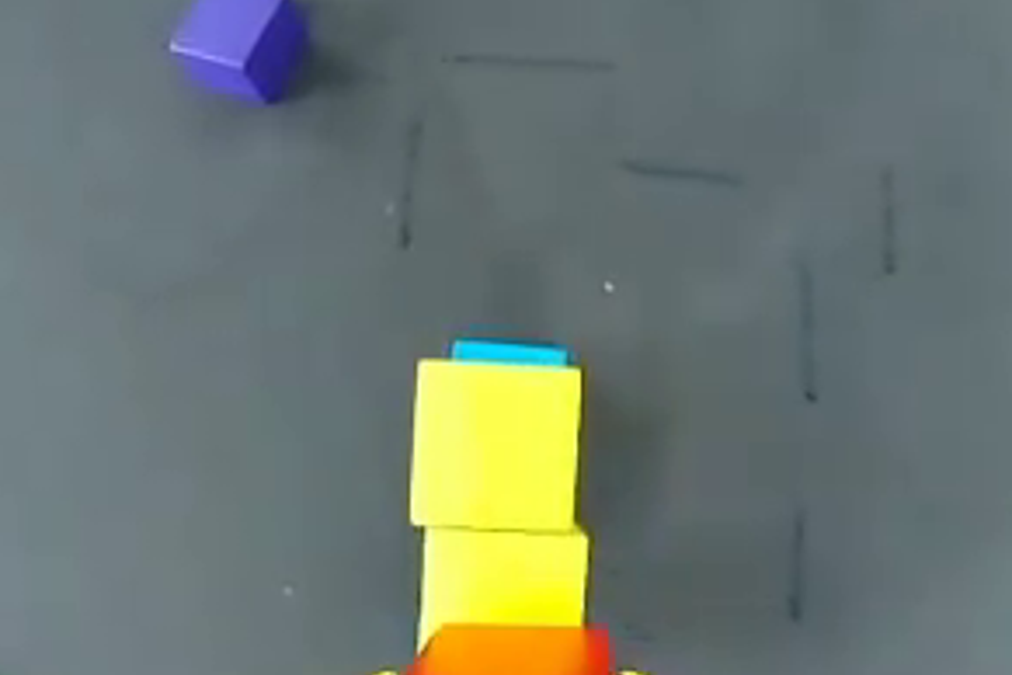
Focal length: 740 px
Q1. In which direction, right or left, would the purple cube near x=245, y=33 travel across the frame if it were taken away from the middle?
A1. Left.

Q2. If crop_x is updated from the yellow cube near x=492, y=426's center x to the purple cube near x=245, y=33's center x, does the crop move toward the right or left?
A2. Left.

